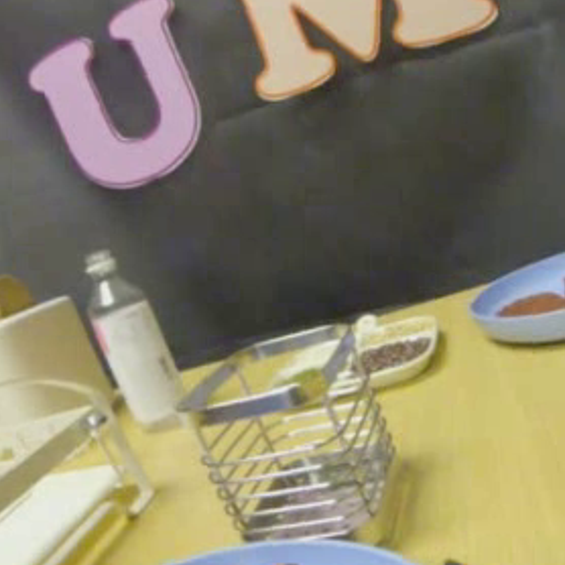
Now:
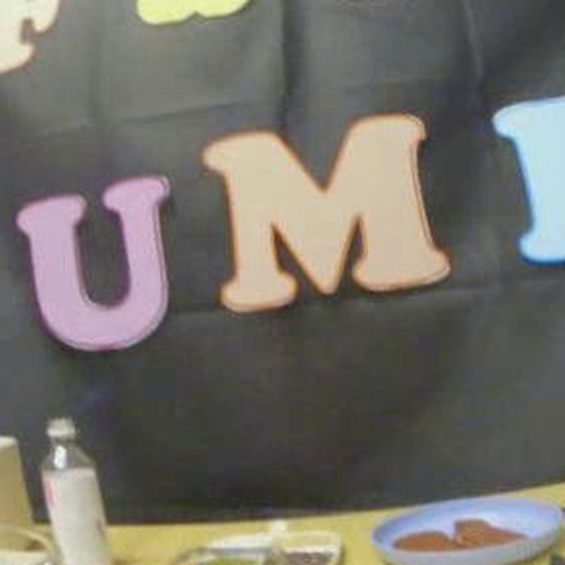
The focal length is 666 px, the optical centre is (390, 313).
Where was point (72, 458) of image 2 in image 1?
[119, 293]
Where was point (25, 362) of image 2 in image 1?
[73, 220]
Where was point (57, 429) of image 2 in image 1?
[96, 265]
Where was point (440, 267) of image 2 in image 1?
[486, 12]
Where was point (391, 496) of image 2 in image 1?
[489, 269]
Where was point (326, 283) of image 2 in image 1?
[365, 50]
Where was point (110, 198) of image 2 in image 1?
[116, 28]
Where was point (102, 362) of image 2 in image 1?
[151, 196]
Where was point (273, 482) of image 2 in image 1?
[361, 283]
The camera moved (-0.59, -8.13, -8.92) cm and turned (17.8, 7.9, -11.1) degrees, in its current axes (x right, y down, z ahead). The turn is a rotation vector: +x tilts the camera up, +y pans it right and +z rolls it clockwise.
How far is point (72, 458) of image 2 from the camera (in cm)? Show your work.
Match in image 1: (119, 293)
Lens distortion: too large to triangulate
Depth by eye ≈ 63.3 cm
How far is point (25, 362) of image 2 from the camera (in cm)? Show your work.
Match in image 1: (73, 220)
Lens distortion: too large to triangulate
Depth by eye ≈ 103.6 cm
